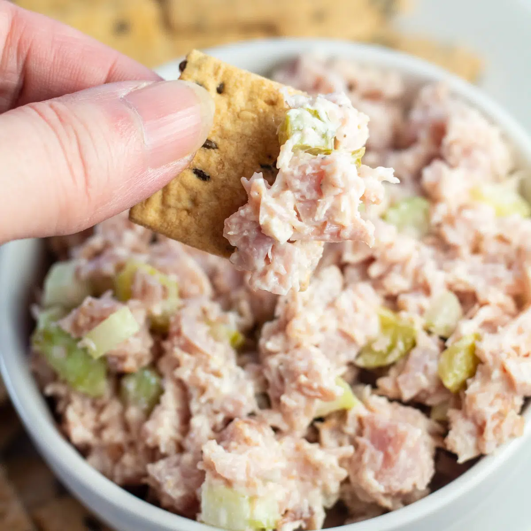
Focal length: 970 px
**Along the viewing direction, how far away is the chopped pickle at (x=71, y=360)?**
18.7 cm

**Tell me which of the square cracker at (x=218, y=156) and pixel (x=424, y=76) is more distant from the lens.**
pixel (x=424, y=76)

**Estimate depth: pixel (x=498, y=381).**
17.3 cm

